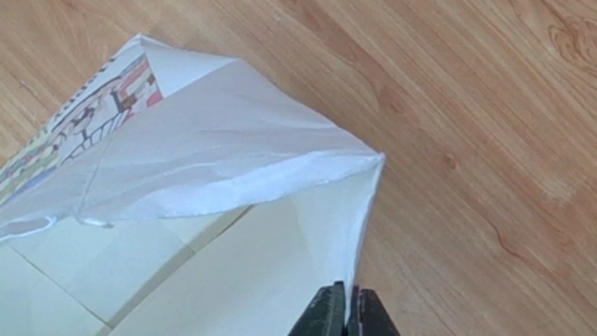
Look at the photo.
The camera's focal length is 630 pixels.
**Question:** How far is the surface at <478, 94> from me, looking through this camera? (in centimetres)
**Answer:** Its depth is about 37.3 cm.

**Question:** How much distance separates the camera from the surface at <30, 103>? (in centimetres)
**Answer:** Roughly 39.6 cm from the viewpoint.

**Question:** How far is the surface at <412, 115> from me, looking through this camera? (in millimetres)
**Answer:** Roughly 376 mm from the viewpoint.

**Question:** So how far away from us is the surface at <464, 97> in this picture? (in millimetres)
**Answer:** 374 mm, roughly.

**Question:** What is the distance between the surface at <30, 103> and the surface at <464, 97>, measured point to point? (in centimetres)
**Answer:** 26.0 cm or so.

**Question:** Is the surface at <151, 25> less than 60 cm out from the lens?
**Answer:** Yes.

